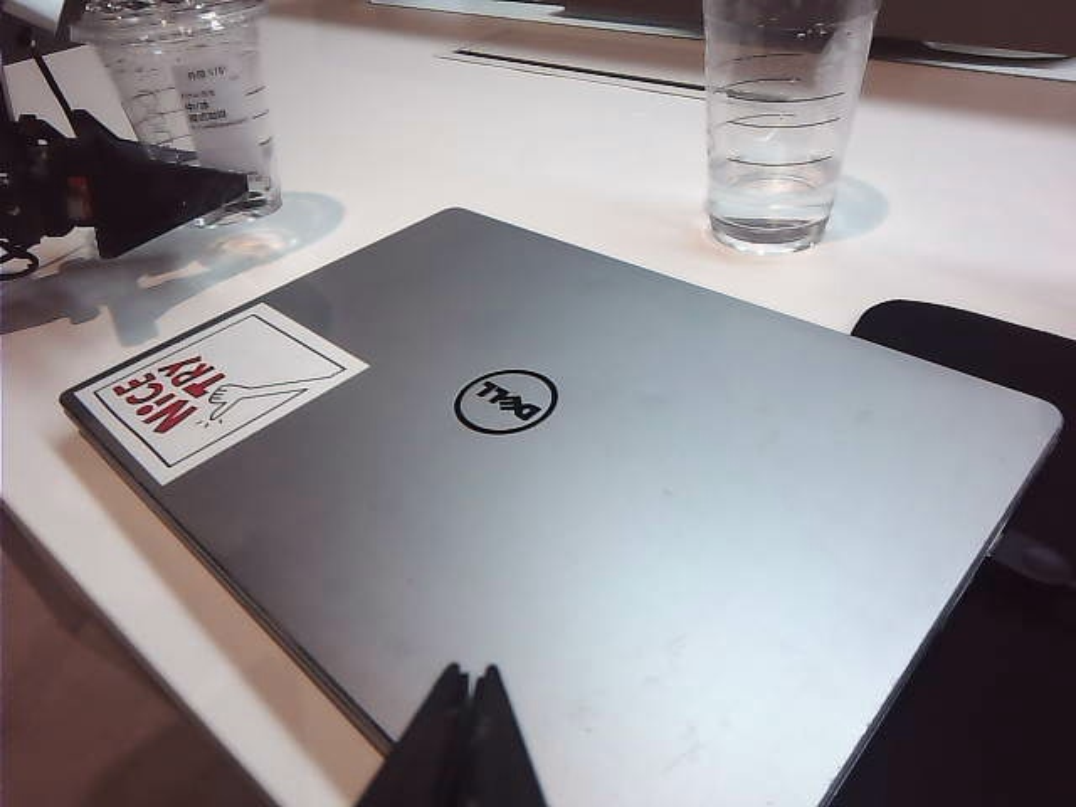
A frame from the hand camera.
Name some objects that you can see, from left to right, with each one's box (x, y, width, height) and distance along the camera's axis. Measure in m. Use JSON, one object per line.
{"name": "silver Dell laptop", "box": [62, 210, 999, 597], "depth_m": 0.229}
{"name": "clear plastic cup", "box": [72, 0, 209, 225], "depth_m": 0.372}
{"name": "clear plastic cup", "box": [704, 0, 175, 254], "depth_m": 0.354}
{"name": "black case", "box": [831, 301, 245, 506], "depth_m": 0.201}

